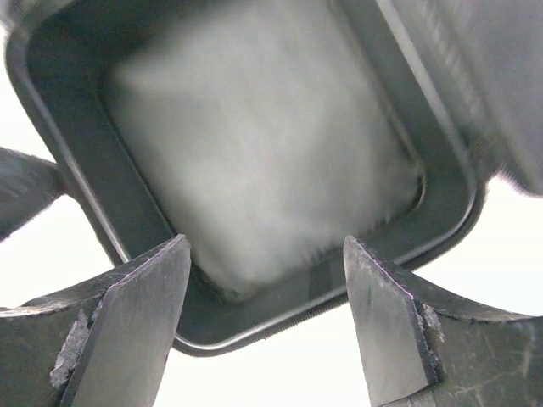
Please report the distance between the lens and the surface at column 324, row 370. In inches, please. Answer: 11.8 in
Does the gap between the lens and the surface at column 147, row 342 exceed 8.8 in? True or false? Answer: false
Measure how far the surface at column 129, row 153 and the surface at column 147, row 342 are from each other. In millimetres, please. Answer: 221 mm
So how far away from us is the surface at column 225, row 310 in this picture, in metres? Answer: 0.270 m
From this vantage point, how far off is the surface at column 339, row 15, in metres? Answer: 0.262 m
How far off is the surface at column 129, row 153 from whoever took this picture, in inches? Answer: 11.3 in
